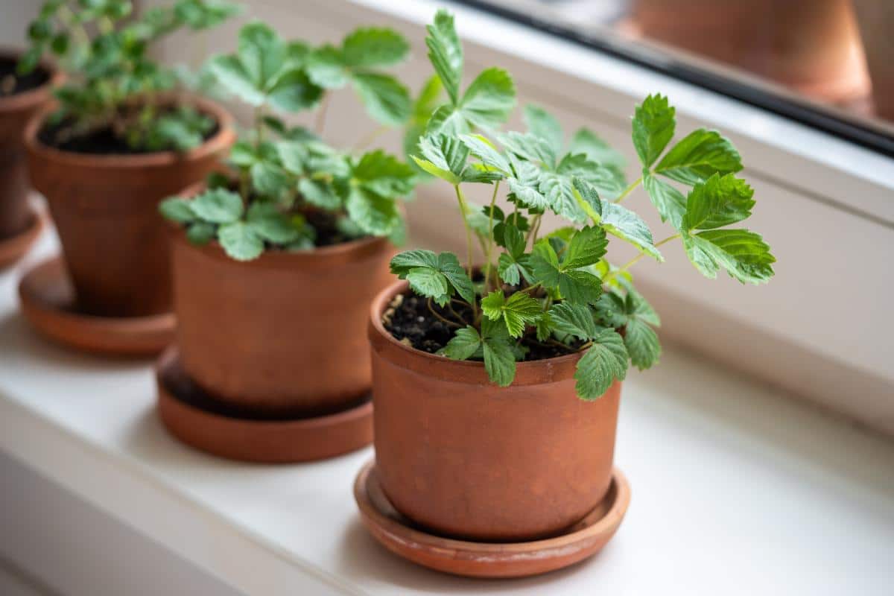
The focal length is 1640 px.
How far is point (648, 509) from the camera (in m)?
0.909
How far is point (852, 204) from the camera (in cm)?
91.8
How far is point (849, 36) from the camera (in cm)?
100.0
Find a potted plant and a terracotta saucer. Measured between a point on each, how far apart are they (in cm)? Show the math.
Potted plant: at (533, 315), depth ≈ 77.4 cm
Terracotta saucer: at (488, 552), depth ≈ 81.5 cm
Offset in the image plane ≈ 12.0 cm
Depth offset = 81.5 − 77.4 = 4.1 cm
Distance = √(offset in the image plane² + depth offset²) = √(12.0² + 4.1²) = 12.7 cm
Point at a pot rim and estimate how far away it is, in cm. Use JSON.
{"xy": [457, 366], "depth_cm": 78.4}
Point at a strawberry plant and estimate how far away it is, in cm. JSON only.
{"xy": [571, 255], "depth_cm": 76.5}
